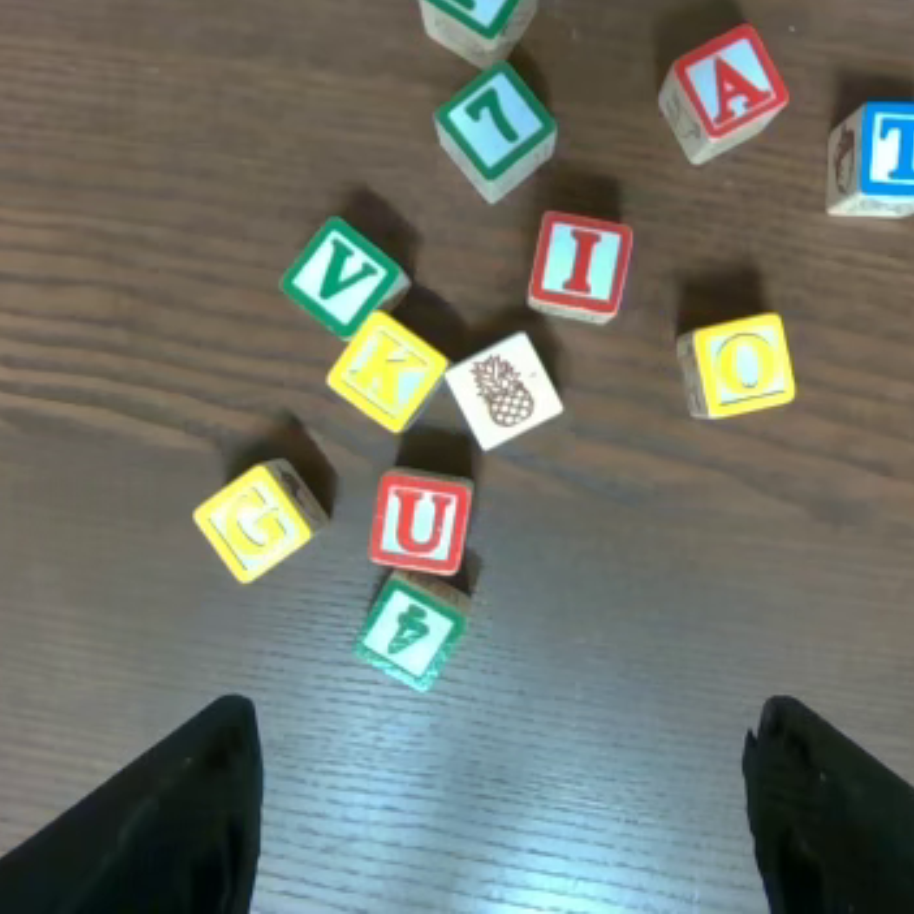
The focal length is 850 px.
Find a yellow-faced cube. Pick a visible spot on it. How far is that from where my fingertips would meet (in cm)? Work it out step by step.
Where the fingertips would meet: at (489, 745), depth ≈ 9.5 cm
Yellow-faced cube: at (733, 355), depth ≈ 27.7 cm
Forward = object depth − fingertip depth = 27.7 − 9.5 = 18.2 cm
Right of the fingertips ≈ 7.8 cm
Down from the fingertips ≈ -6.3 cm
Total distance = √(forward² + right² + down²) = √(18.2² + 7.8² + (-6.3)²) = 20.8 cm
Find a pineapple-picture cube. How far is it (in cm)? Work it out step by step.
Pixel: (501, 384)
Opposite edges: (465, 412), (543, 370)
Size in pixels = √((543 − 465)² + (412 − 370)²) = 89 px
Real size ≈ 2.9 cm
Depth = focal length × real size ÷ size in pixels = 850 × 2.9 ÷ 89 = 27.7 cm
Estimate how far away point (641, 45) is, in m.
0.302
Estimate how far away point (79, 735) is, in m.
0.317
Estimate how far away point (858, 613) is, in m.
0.311
